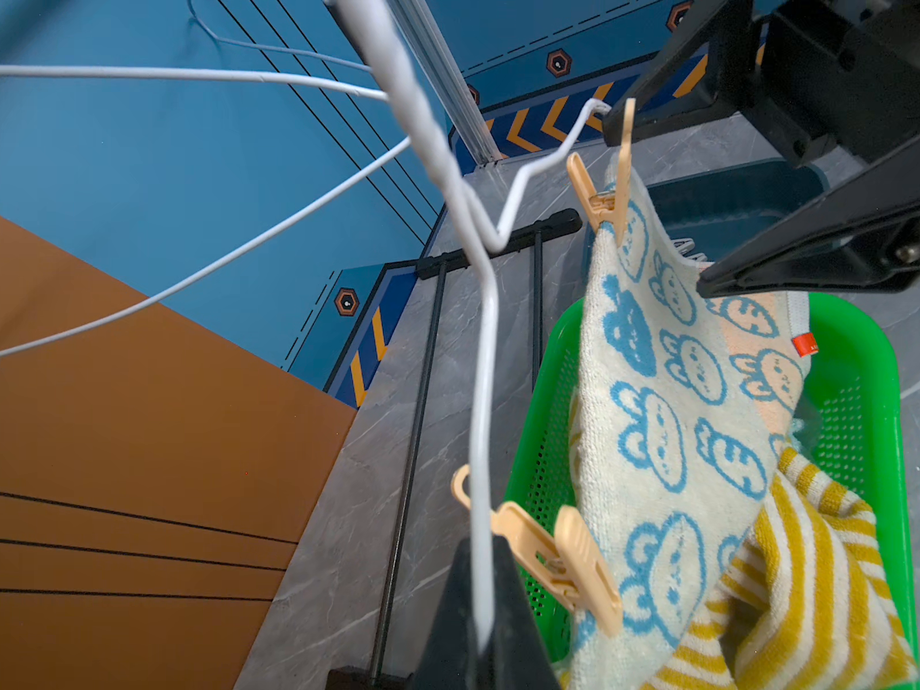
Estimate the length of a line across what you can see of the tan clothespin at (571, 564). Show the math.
Actual size ≈ 4.7 cm
Edge pixels: (531, 516), (621, 625)
Size in pixels = sqrt((621 - 531)^2 + (625 - 516)^2) = 141 px
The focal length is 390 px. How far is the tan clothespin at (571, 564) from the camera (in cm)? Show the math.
Distance from the camera = focal length * actual size / size in pixels = 390 * 4.7 / 141 = 13.0 cm
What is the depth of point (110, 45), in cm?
39.0
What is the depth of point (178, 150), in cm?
44.2
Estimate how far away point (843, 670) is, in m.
0.205
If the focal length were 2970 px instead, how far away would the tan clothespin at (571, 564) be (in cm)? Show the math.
Distance from the camera = focal length * actual size / size in pixels = 2970 * 4.7 / 141 = 99.0 cm
